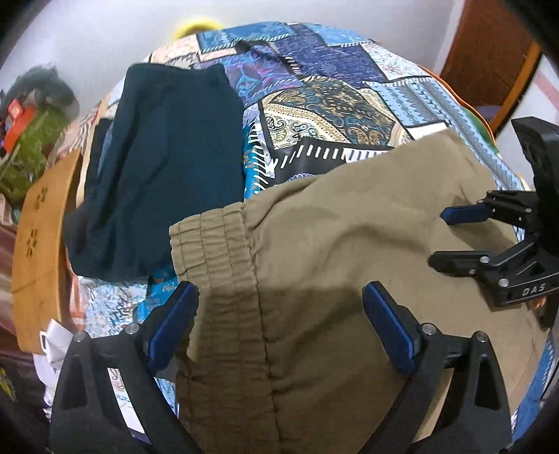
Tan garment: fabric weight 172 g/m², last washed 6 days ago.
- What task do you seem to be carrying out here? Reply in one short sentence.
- I seem to be handling or folding clothes on a bed.
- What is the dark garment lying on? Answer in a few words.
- A patterned patchwork cover.
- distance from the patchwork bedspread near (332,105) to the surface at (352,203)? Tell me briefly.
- 16.8 centimeters or so.
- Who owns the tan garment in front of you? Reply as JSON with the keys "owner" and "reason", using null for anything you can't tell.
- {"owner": null, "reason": "The photo doesn't show who owns the garment."}
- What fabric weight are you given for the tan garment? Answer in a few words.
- 172 g/m²
